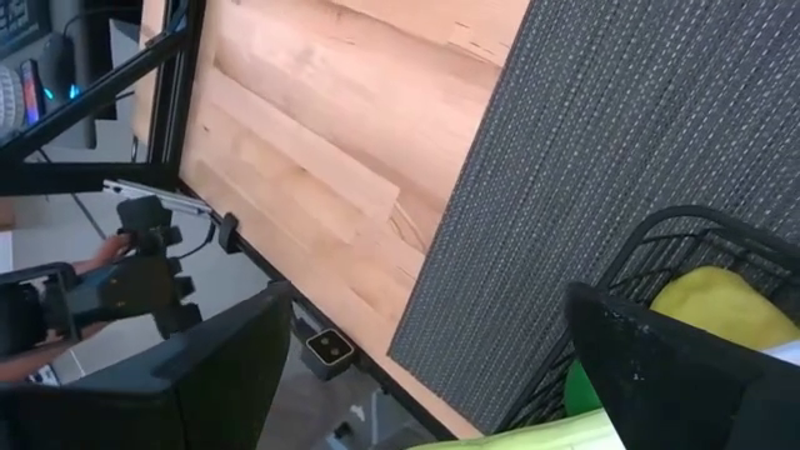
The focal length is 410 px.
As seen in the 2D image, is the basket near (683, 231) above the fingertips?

Yes.

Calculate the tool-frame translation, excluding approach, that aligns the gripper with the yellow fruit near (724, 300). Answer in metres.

It's 0.17 m right and 0.06 m down in the gripper's frame.

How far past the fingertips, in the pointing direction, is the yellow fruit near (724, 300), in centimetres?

Approx. 10 cm.

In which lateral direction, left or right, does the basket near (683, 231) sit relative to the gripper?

Right, as far as I can tell.

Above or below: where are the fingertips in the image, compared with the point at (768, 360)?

In the image, the fingertips are above the point at (768, 360).

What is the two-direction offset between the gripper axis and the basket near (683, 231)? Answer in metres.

In gripper coordinates, pointing the fingers straight at the basket near (683, 231) calls for a shift of 0.19 m right and 0.05 m down.

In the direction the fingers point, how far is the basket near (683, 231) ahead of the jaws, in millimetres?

Approx. 165 mm.

